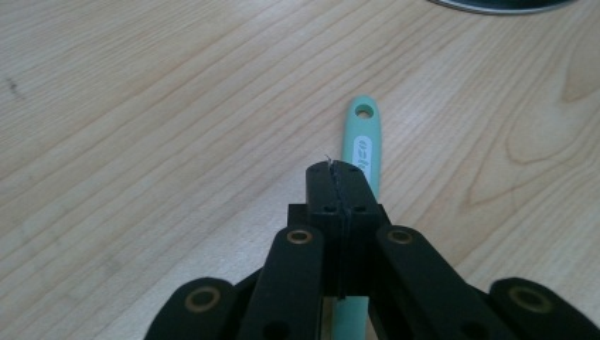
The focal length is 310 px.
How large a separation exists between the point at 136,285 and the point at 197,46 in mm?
109

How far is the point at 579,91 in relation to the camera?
13.7 centimetres

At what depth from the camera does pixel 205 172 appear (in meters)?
0.12

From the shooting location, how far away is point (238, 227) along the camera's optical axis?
116 millimetres

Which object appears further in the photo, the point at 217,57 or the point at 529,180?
the point at 217,57

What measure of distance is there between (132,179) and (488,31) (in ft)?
0.59

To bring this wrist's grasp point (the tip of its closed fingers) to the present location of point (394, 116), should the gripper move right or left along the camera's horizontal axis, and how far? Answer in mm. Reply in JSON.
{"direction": "right", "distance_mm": 31}

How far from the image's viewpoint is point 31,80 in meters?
0.14

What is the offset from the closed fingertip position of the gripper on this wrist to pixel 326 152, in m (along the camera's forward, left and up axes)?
(0.014, -0.001, 0.015)

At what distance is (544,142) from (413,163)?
0.06 m

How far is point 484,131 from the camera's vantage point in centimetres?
13.0

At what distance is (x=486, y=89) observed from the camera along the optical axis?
138 mm

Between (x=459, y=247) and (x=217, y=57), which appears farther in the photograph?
(x=217, y=57)

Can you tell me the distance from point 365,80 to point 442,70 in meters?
0.04

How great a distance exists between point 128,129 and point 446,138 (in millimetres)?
136

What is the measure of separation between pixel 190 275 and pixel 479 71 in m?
0.15

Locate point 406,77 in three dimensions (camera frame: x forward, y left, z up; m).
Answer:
(0.141, -0.049, 0.043)

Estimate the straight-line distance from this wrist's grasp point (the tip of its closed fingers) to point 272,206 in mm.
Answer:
22

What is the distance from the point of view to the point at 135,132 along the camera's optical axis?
0.13 m

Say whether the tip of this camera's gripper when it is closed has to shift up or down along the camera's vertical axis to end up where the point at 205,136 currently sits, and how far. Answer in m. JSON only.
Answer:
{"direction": "up", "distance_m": 0.022}

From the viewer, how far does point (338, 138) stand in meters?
0.13

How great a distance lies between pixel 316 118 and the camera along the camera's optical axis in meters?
0.13

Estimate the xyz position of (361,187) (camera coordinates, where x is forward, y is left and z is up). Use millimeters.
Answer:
(86, -17, -5)

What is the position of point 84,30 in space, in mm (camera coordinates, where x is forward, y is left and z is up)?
(153, 109, 70)

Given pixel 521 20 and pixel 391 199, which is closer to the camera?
pixel 391 199
